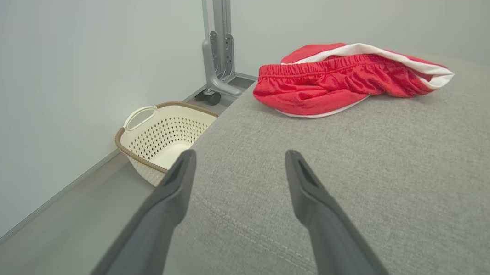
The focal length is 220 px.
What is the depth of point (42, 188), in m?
0.495
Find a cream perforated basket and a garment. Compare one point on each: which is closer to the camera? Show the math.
Cream perforated basket: at (152, 142), depth ≈ 66.8 cm
Garment: at (328, 75), depth ≈ 28.3 cm
Comparison: 28.3 < 66.8
Closer: garment
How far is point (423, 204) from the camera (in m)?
0.183
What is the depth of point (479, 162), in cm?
20.3
